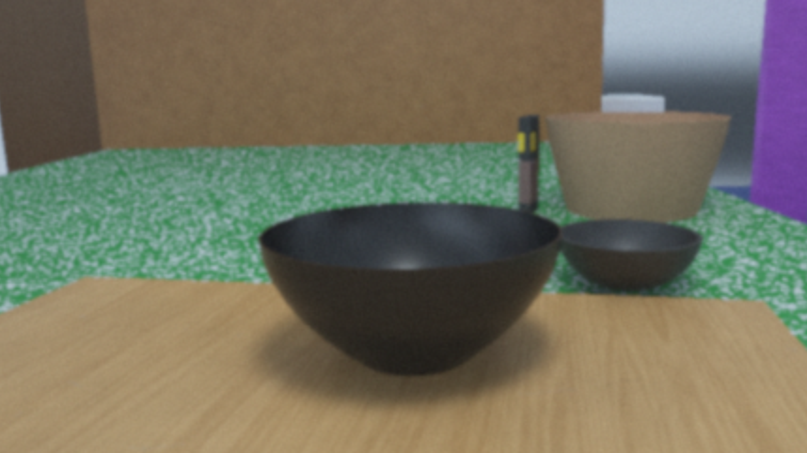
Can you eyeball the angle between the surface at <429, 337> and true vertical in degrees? 37
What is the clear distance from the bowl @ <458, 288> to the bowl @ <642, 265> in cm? 5.9
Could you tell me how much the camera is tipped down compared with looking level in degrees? 12
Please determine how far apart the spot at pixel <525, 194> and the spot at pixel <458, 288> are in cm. 38.5
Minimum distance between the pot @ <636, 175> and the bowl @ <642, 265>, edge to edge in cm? 12.3
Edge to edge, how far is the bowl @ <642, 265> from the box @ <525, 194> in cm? 16.9
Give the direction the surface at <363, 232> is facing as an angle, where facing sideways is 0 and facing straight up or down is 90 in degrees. 20
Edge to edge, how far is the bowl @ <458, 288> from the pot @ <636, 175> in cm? 23.9
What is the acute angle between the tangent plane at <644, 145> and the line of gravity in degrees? 12
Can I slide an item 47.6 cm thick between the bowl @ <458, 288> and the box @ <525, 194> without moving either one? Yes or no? No.
